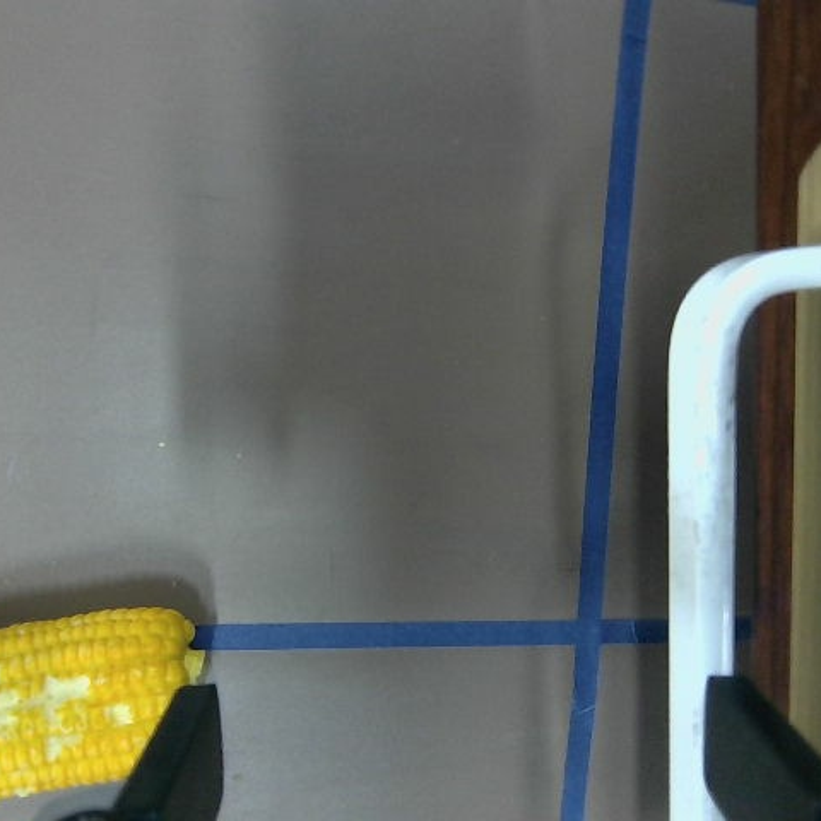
Need to align with the corn at pixel (x=41, y=705): what's my horizontal and vertical correction?
A. 4.6 inches to the right, 1.4 inches down
B. 4.6 inches to the right, 1.4 inches up
C. 4.6 inches to the left, 1.4 inches up
D. 4.6 inches to the left, 1.4 inches down

D.

Along the gripper's forward direction, how far do the fingertips have left to the corn at pixel (x=41, y=705)?
A. 1.9 inches
B. 1.3 inches
C. 2.7 inches
D. 0.9 inches

C.

